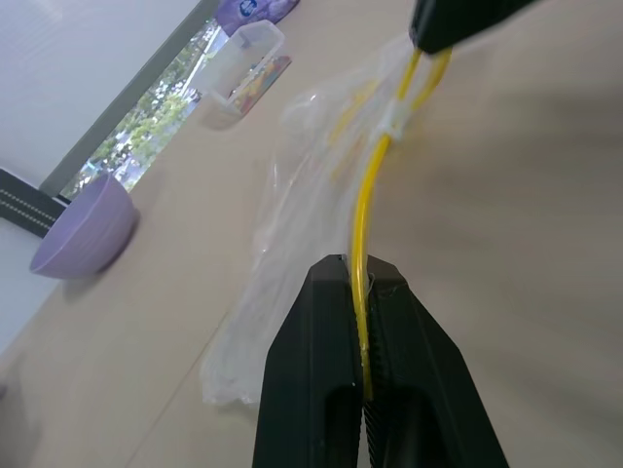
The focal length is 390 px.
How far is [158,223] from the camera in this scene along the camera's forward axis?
441mm

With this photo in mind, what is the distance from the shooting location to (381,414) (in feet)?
0.207

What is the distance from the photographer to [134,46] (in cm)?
72.8

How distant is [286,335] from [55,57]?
0.810m

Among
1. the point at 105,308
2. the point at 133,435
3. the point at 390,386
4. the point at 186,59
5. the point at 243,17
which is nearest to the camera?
the point at 390,386

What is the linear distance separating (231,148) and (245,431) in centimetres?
31.3

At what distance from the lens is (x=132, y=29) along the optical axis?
71.7cm

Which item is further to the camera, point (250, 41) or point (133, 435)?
point (250, 41)

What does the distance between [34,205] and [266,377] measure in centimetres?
76.8

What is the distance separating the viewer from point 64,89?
67.9 centimetres

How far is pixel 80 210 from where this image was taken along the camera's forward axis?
489mm

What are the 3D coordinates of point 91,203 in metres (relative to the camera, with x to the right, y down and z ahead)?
(-0.285, -0.043, 0.494)

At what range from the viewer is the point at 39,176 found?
2.255 ft

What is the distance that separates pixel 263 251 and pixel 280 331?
0.177 m

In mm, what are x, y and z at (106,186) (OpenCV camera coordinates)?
(-228, -55, 424)

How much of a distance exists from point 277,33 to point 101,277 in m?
0.373

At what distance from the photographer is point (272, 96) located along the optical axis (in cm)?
43.5

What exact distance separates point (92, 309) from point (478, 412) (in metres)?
0.462

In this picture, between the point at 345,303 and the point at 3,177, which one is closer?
the point at 345,303

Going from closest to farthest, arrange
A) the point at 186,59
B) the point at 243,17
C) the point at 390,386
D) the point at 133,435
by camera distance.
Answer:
the point at 390,386 → the point at 133,435 → the point at 243,17 → the point at 186,59

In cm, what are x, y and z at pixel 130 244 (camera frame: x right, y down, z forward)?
(-21.6, 1.0, 45.7)

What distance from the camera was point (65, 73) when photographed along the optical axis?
2.210 feet

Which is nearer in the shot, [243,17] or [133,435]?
[133,435]
